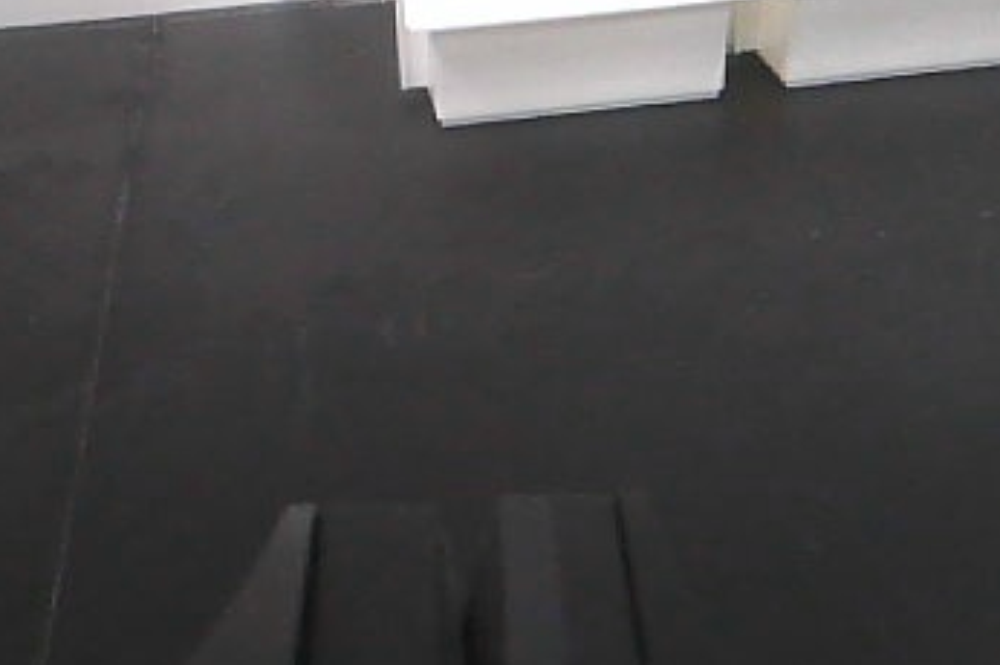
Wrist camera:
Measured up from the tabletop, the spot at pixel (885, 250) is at 0.0 centimeters.
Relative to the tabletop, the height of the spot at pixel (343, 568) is 17.9 centimeters.
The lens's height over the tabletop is 25.0 centimeters.
